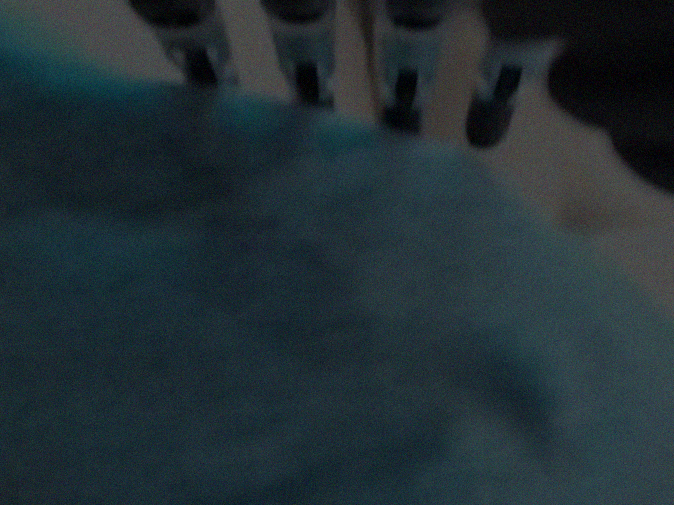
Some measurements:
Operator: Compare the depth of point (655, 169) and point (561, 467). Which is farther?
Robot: point (561, 467)
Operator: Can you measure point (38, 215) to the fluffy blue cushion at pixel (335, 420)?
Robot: approx. 67 mm
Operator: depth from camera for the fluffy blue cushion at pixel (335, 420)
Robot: approx. 84 mm
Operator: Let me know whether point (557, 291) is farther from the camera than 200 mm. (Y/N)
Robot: N
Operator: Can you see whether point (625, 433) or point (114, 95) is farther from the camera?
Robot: point (114, 95)
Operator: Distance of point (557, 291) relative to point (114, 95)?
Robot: approx. 93 mm
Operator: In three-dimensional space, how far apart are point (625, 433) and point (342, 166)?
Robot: approx. 68 mm
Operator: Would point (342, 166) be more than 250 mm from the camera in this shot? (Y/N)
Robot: N
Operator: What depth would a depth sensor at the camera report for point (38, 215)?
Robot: approx. 109 mm
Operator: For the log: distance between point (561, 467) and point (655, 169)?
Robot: approx. 50 mm
